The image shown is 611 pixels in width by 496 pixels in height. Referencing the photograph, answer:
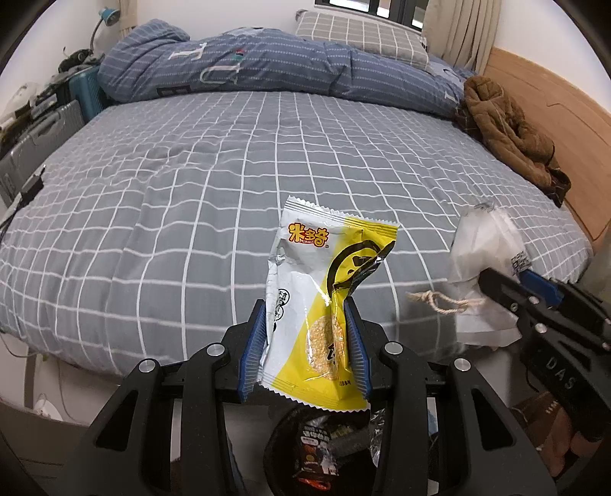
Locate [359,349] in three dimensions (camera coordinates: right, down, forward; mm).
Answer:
(20, 36, 79)

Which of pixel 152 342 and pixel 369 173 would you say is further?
pixel 369 173

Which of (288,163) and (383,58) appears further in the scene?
(383,58)

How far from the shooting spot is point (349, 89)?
2.292 feet

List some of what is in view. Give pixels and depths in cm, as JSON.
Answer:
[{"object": "bin", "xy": [316, 450], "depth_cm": 38.3}]

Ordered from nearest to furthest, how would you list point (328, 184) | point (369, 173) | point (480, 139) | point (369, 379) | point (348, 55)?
point (369, 379) → point (328, 184) → point (369, 173) → point (348, 55) → point (480, 139)

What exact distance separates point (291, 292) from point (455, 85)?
123.4 cm

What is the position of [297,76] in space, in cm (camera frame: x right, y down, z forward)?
(-1.9, -60.3, 64.6)

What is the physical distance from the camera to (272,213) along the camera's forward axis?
0.268 metres

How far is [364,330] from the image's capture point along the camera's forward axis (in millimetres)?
87

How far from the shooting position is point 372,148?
0.419 metres

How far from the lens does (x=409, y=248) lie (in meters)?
0.241

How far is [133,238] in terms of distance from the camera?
216 millimetres

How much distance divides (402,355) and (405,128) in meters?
0.718

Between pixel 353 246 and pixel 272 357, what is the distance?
0.066 m

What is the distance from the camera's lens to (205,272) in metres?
0.200

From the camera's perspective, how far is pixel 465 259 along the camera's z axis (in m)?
0.124
